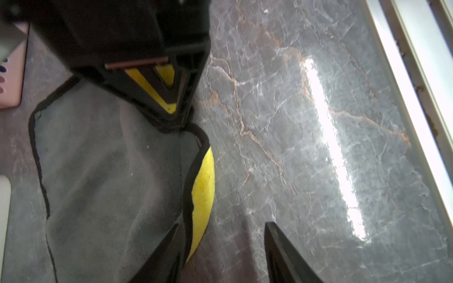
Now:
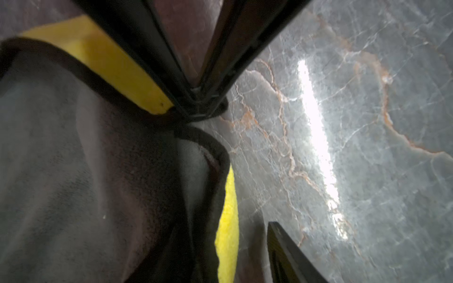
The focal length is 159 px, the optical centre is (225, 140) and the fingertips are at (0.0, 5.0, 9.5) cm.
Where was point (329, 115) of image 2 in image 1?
[266, 92]
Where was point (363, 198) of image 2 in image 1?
[289, 147]
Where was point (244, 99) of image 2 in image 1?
[211, 86]
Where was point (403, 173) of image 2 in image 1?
[316, 128]
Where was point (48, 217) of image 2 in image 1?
[97, 171]
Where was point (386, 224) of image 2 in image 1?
[304, 163]
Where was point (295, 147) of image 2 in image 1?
[244, 115]
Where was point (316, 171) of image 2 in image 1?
[257, 130]
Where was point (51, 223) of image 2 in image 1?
[99, 176]
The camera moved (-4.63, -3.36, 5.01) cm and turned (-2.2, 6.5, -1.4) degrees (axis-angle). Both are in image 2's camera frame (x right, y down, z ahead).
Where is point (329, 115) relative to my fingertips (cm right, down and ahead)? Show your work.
In image 1: (266, 92)
Lens distortion: small
Without the rotation = (266, 92) rotated by (2.2, -6.5, 1.4) degrees = (249, 87)
Disparity in x = 249 − 329 = -80 px
Pixels from centre = 249 − 225 = 24 px
Depth = (focal length × move right − pixels from centre × move ahead) ÷ disparity = (159 × (-4.63) − 24 × 5.01) ÷ (-80) = (-736.17 − 120.24) ÷ (-80) = -856.41 ÷ (-80) = 10.7 cm
Right of the camera = (x − centre x) × depth ÷ focal length = (329 − 225) × 10.7 ÷ 159 = 7.0 cm
Down from the camera = (y − centre y) × depth ÷ focal length = (115 − 140) × 10.7 ÷ 159 = -1.7 cm
Offset = (right, down, depth) − fingertips = (7.0, -1.7, 10.7) − (0.0, 5.0, 9.5) = (7.0, -6.7, 1.2) cm
Would the fingertips close on that exact spot? no
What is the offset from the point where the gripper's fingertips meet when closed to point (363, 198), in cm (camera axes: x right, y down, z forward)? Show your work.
In image 1: (289, 147)
Lens distortion: small
Without the rotation = (289, 147) rotated by (2.2, -6.5, 1.4) degrees = (269, 142)
Disparity in x = 269 − 363 = -94 px
Pixels from centre = 269 − 225 = 44 px
Depth = (focal length × move right − pixels from centre × move ahead) ÷ disparity = (159 × (-4.63) − 44 × 5.01) ÷ (-94) = (-736.17 − 220.44) ÷ (-94) = -956.61 ÷ (-94) = 10.2 cm
Right of the camera ≈ 8.9 cm
Down from the camera ≈ 3.5 cm
Offset = (right, down, depth) − fingertips = (8.9, 3.5, 10.2) − (0.0, 5.0, 9.5) = (8.9, -1.5, 0.7) cm
Would the fingertips close on that exact spot? no
